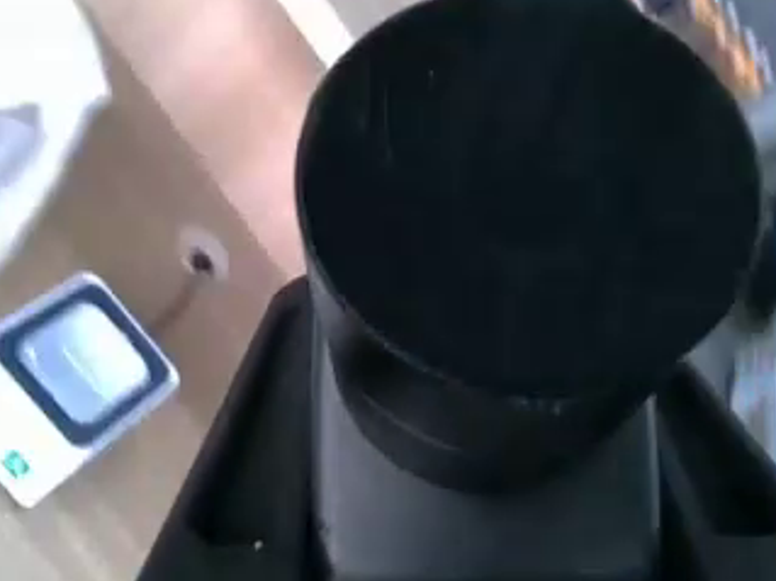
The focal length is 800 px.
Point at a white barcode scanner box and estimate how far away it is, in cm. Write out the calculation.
Pixel: (52, 382)
Opposite edges: (1, 322), (101, 448)
Size in the image = sqrt((101 - 1)^2 + (448 - 322)^2) = 161 px
Physical size ≈ 9.0 cm
Distance from the camera = focal length * physical size / size in the image = 800 * 9.0 / 161 = 44.7 cm
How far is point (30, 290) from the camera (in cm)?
55.3
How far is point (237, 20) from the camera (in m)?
0.679
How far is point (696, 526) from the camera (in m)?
0.083
